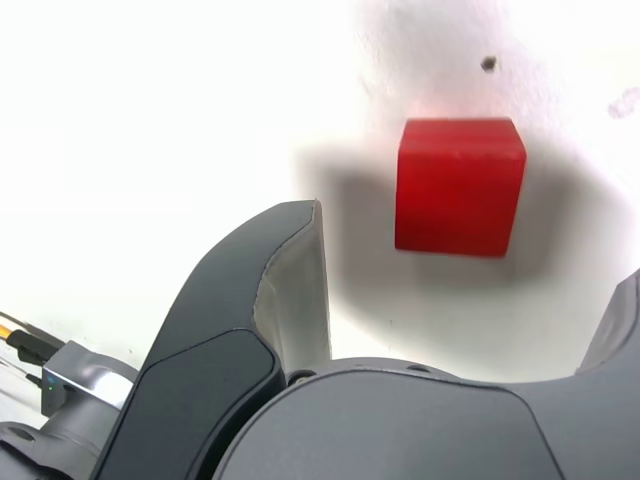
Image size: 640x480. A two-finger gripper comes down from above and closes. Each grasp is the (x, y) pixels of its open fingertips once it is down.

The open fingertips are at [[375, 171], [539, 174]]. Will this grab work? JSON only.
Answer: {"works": true}

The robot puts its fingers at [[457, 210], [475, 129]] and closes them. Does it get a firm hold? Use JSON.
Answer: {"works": false, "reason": "too_narrow"}

